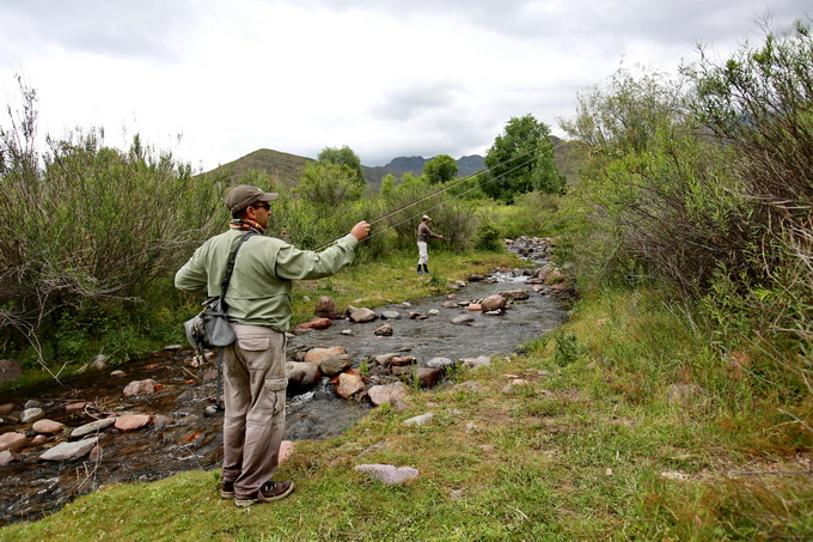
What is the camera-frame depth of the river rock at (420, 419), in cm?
469.5
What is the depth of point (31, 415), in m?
6.094
